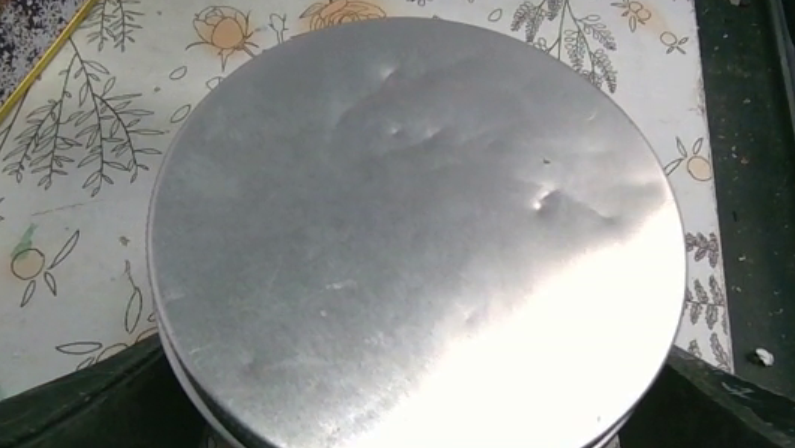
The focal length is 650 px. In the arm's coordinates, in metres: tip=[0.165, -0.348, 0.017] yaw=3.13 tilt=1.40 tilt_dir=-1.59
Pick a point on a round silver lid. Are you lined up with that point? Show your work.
Round silver lid: at (418, 243)
Spot straight below the gripper: (409, 335)
Offset right in the picture ≈ -0.002 m
Offset up in the picture ≈ -0.010 m, after correcting for the viewing angle (in raw pixels, the point is above the landing spot)
Picture right, in the arm's axes = (cos(yaw), sin(yaw)) = (cos(3.13), sin(3.13)) = (-1.000, 0.012)
Picture up, in the arm's axes = (-sin(yaw), cos(yaw)) = (-0.012, -1.000)
Move = offset right × picture right + offset up × picture up = -0.002 × (-1.000, 0.012) + (-0.010) × (-0.012, -1.000) = (0.002, 0.010) m
New position = tip + move = (0.165, -0.348) + (0.002, 0.010) = (0.167, -0.338) m
Length of the move = √(0.002² + 0.010²) = 0.010 m
Lined up (within 0.02 m)? 0.010 < 0.02, so yes
